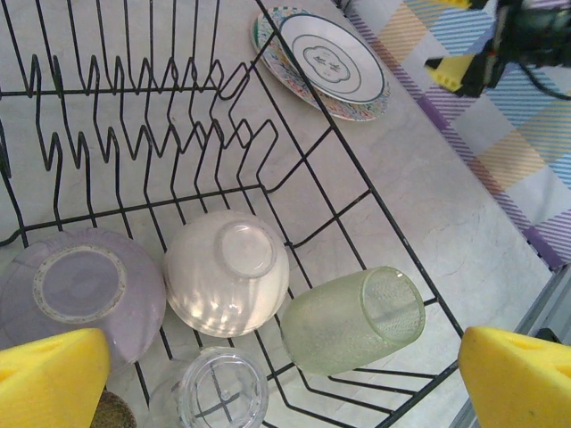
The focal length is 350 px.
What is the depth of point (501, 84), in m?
0.647
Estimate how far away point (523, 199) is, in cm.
68.0
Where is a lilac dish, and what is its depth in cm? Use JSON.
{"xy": [81, 289], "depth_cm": 21.4}
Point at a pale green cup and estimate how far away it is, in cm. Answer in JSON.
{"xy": [352, 322], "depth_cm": 24.6}
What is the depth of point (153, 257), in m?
0.333
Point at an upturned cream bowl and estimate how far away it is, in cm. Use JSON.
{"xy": [225, 272], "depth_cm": 26.5}
